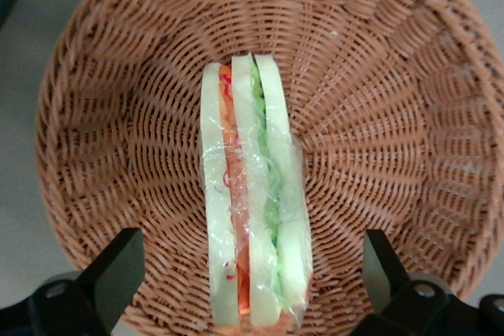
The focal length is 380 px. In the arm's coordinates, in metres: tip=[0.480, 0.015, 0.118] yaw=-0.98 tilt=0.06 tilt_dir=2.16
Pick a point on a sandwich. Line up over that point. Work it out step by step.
Sandwich: pixel (254, 197)
Going straight down, the gripper lands at: (260, 218)
Error right in the picture ≈ -0.003 m
Error up in the picture ≈ 0.008 m
Picture right, in the arm's axes = (cos(yaw), sin(yaw)) = (cos(-0.98), sin(-0.98)) = (0.557, -0.830)
Picture up, in the arm's axes = (-sin(yaw), cos(yaw)) = (0.830, 0.557)
Move = error right × picture right + error up × picture up = -0.003 × (0.557, -0.830) + 0.008 × (0.830, 0.557) = (0.005, 0.007) m
Target = tip + move = (0.480, 0.015) + (0.005, 0.007) = (0.485, 0.022) m
Distance to move = √(0.005² + 0.007²) = 0.009 m
Lined up to begin with (within 0.02 m)? 0.009 < 0.02, so yes
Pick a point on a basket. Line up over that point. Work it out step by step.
Basket: pixel (398, 42)
Going straight down, the gripper lands at: (260, 218)
Error right in the picture ≈ 0.082 m
Error up in the picture ≈ 0.085 m
Picture right, in the arm's axes = (cos(yaw), sin(yaw)) = (cos(-0.98), sin(-0.98)) = (0.557, -0.830)
Picture up, in the arm's axes = (-sin(yaw), cos(yaw)) = (0.830, 0.557)
Move = error right × picture right + error up × picture up = 0.082 × (0.557, -0.830) + 0.085 × (0.830, 0.557) = (0.116, -0.021) m
Target = tip + move = (0.480, 0.015) + (0.116, -0.021) = (0.596, -0.006) m
Distance to move = √(0.116² + (-0.021)²) = 0.118 m
Lined up to begin with (within 0.02 m)? 0.118 ≥ 0.02, so no
